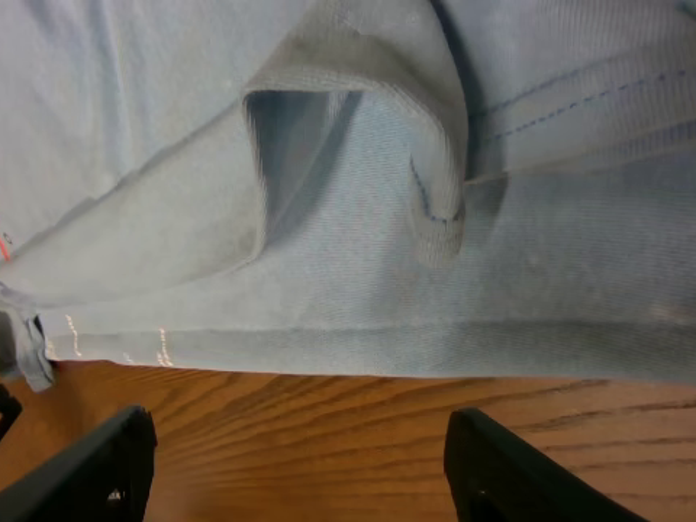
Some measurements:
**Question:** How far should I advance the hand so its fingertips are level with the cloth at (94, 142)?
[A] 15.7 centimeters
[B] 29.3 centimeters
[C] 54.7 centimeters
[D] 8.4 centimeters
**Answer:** A

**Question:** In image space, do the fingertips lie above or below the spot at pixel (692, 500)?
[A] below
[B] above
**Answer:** B

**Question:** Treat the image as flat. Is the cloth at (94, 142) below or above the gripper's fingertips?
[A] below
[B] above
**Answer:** B

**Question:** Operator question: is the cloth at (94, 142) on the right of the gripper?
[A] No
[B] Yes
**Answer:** A

